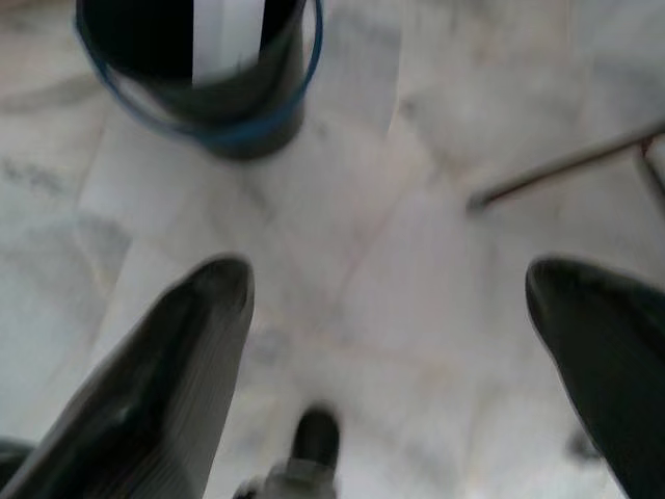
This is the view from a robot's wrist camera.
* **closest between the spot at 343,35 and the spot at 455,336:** The spot at 455,336
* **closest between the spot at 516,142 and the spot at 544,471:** The spot at 544,471
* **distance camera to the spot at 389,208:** 73 centimetres
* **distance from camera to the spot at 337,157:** 75 centimetres
